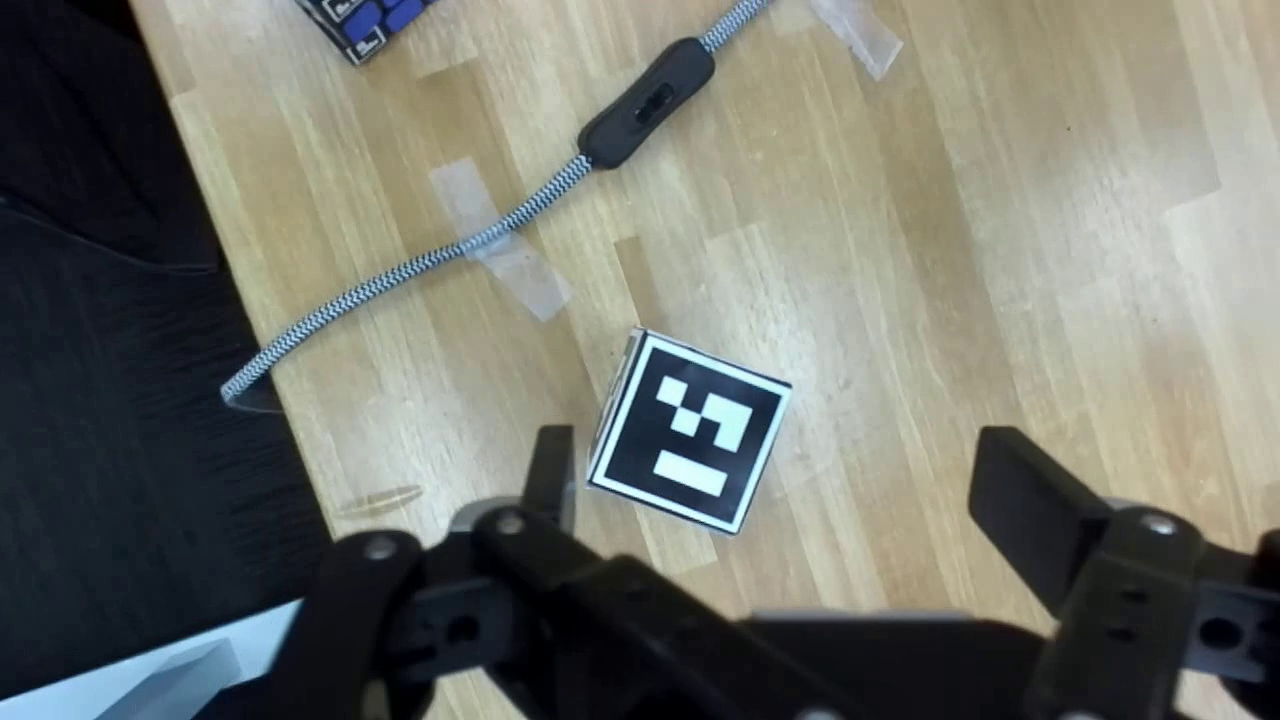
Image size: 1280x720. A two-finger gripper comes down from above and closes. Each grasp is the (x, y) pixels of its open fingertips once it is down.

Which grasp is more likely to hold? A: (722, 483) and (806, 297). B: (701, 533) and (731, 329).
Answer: B

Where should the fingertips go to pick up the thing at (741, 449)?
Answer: [[583, 387], [776, 459]]

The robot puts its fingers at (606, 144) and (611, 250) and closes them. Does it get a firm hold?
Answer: No

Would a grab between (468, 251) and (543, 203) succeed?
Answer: No

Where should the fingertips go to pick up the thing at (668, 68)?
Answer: [[481, 198], [525, 259]]

